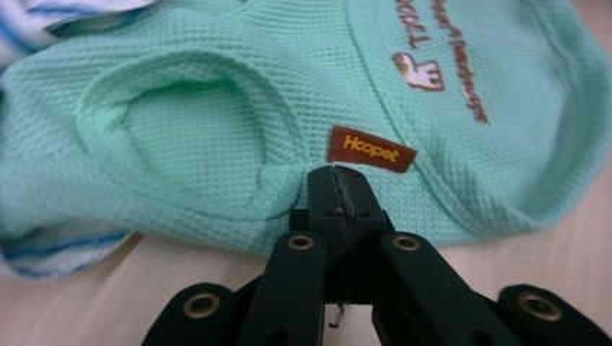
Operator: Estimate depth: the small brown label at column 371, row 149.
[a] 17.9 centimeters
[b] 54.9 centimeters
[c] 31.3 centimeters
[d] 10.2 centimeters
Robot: d
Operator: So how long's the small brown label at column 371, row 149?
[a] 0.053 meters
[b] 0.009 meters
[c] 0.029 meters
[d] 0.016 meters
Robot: c
